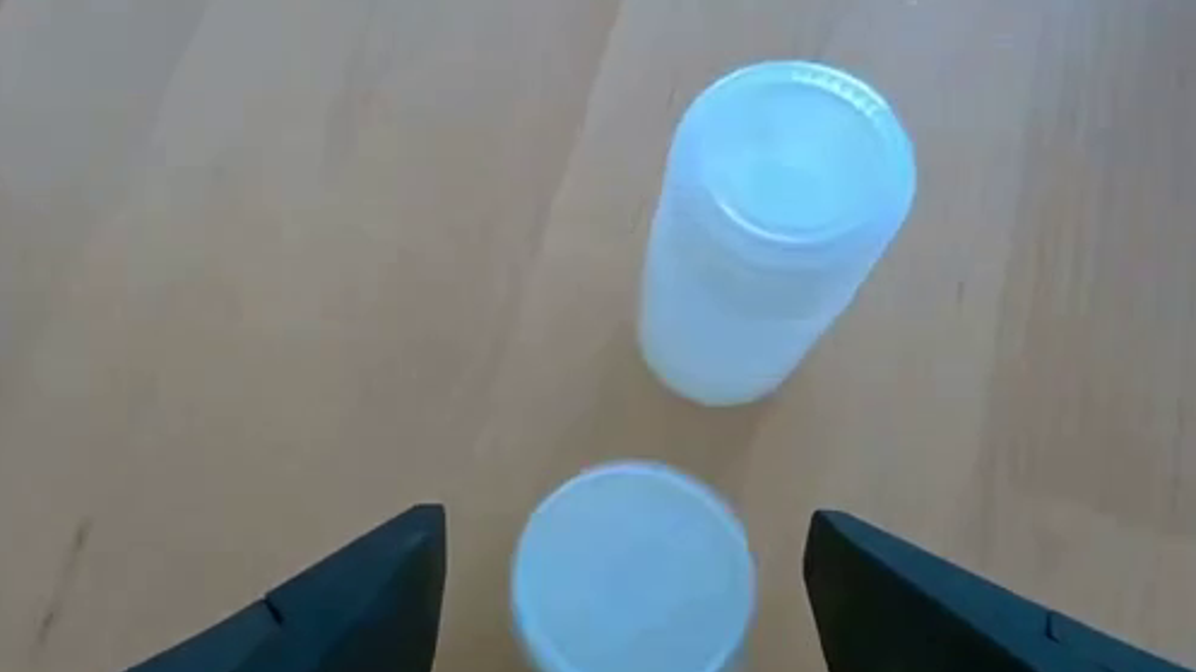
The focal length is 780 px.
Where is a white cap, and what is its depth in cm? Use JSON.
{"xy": [634, 564], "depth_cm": 8.6}
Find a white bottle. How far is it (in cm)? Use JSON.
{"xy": [788, 179], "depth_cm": 9.8}
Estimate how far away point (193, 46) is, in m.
0.180
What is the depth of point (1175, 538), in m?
0.146
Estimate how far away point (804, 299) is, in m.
0.107
